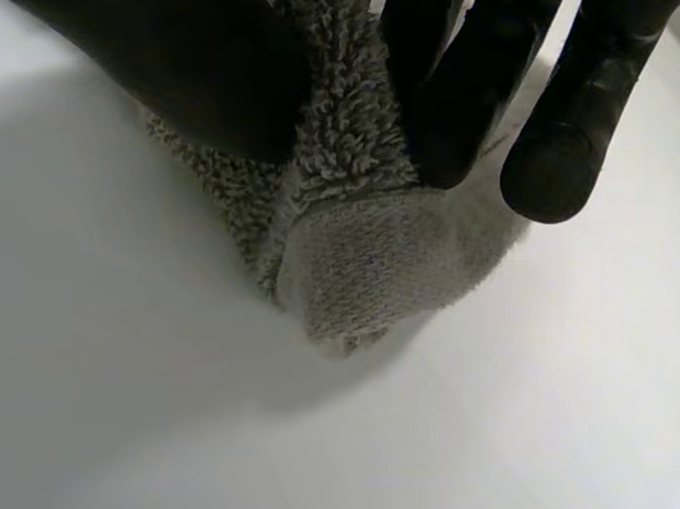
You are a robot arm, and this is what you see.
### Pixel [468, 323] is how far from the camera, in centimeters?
17.0 cm.

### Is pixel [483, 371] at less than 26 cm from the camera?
Yes.

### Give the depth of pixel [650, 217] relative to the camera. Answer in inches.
11.0 in.

